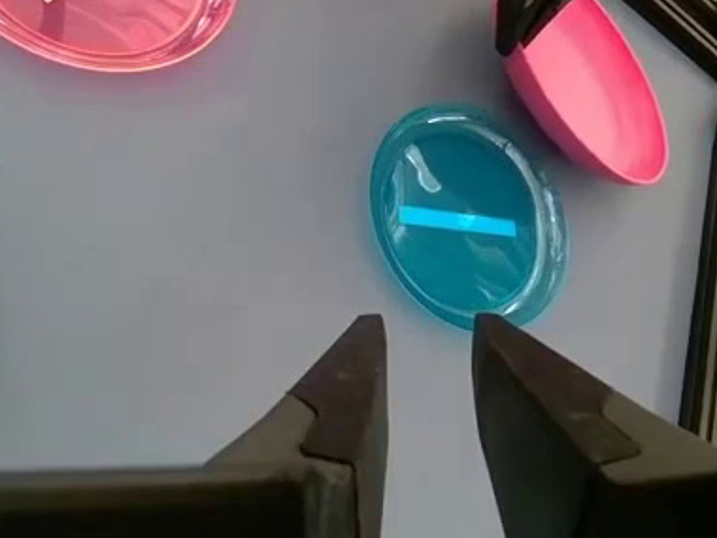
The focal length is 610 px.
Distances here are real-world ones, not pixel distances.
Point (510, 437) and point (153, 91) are 314 millimetres apart.
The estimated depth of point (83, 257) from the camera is 302 millimetres.
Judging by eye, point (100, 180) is 316 millimetres from the camera.
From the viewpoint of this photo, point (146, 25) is 349 millimetres away.
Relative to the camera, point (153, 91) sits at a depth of 342 millimetres.
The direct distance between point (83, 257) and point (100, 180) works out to 42 millimetres.
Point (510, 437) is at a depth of 85 millimetres.
